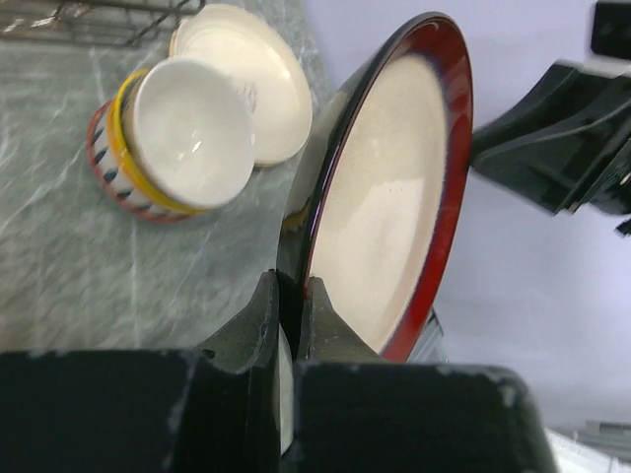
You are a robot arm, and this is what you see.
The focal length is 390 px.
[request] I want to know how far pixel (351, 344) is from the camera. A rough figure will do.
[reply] 3 inches
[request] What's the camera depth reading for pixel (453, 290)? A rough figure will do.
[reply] 28 inches
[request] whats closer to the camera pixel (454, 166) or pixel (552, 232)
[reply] Pixel (454, 166)
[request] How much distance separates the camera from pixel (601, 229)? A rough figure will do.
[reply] 21 inches
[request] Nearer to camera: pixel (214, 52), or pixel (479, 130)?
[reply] Pixel (479, 130)
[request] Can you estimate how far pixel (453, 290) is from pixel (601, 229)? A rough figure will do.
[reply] 10 inches
